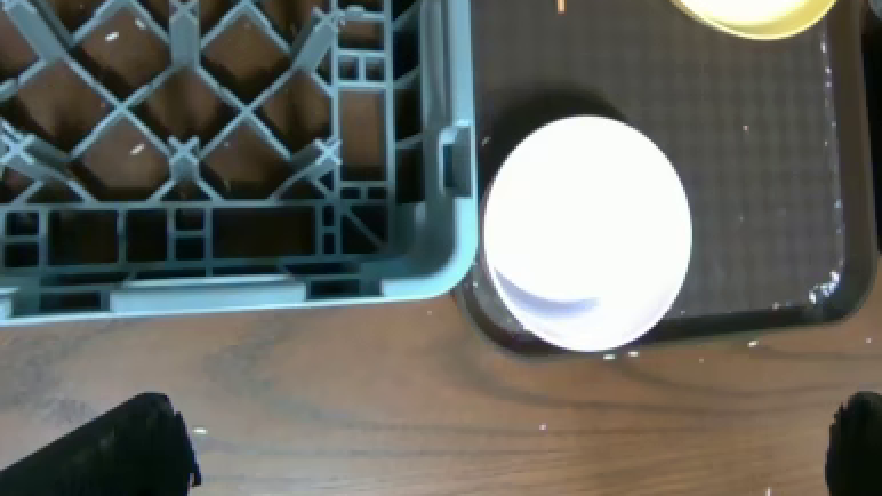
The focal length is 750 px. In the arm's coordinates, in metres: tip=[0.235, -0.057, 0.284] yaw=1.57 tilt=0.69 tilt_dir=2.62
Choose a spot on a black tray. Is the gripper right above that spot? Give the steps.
Black tray: pixel (750, 106)
Spot straight below the gripper: (264, 310)
Error right in the picture ≈ 0.295 m
Error up in the picture ≈ 0.128 m
Picture right, in the arm's axes = (cos(yaw), sin(yaw)) = (cos(1.57), sin(1.57)) = (0.001, 1.000)
Picture up, in the arm's axes = (-sin(yaw), cos(yaw)) = (-1.000, 0.001)
Move = error right · picture right + error up · picture up = 0.295 · (0.001, 1.000) + 0.128 · (-1.000, 0.001) = (-0.128, 0.295) m
New position = tip + move = (0.235, -0.057) + (-0.128, 0.295) = (0.107, 0.238) m
Distance to move = √((-0.128)² + 0.295²) = 0.322 m
Lined up (within 0.02 m)? 0.322 ≥ 0.02, so no
